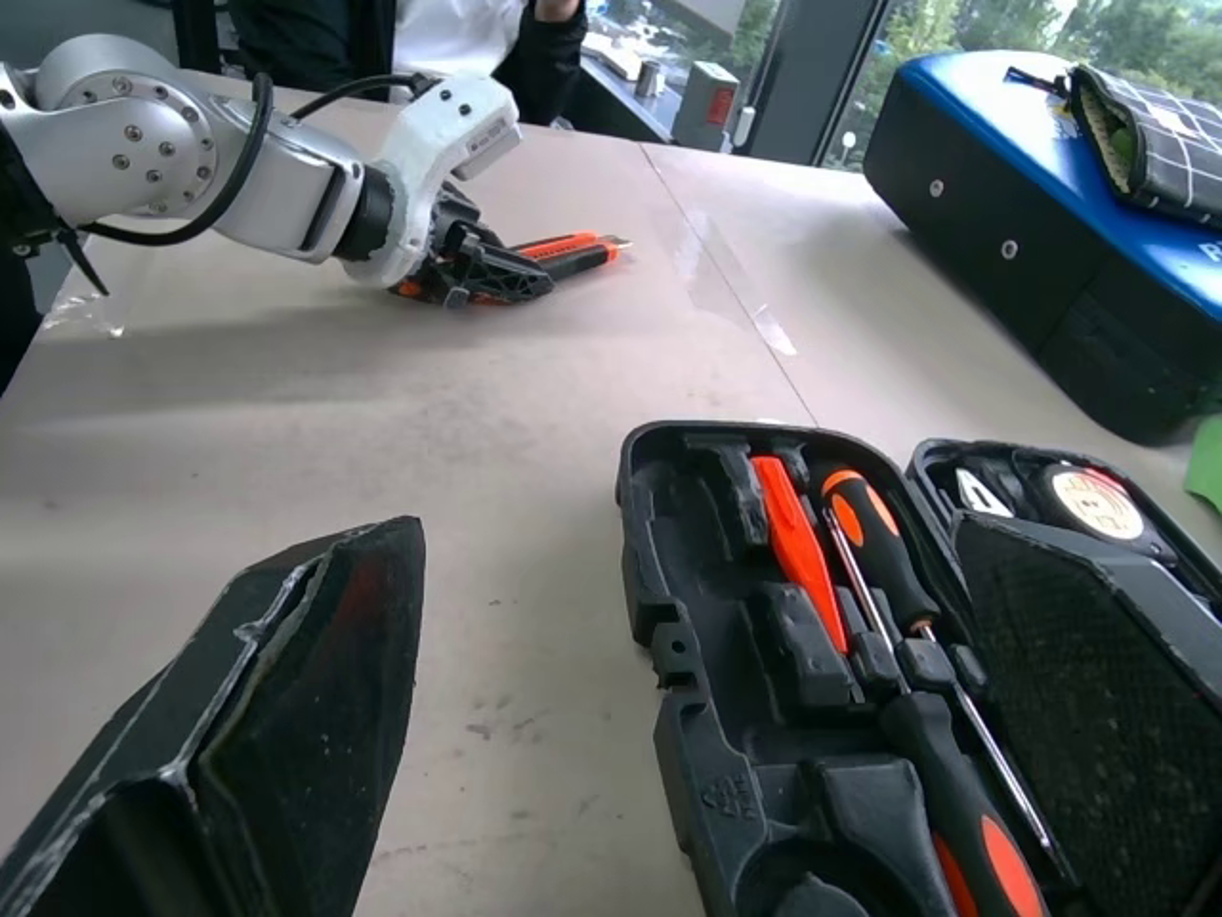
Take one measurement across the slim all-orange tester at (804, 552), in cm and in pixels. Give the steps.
Real size ~ 2.0 cm
Edge pixels: (777, 563), (820, 547)
Size in pixels = sqrt((820 - 777)**2 + (563 - 547)**2) = 46 px
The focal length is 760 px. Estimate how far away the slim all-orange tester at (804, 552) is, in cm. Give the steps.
Depth = focal length * real size / size in pixels = 760 * 2.0 / 46 = 33.0 cm
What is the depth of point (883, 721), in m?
0.267
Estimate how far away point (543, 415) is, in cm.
37.1
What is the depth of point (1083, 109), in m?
0.527
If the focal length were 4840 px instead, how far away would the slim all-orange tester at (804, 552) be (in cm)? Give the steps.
Depth = focal length * real size / size in pixels = 4840 * 2.0 / 46 = 210.4 cm
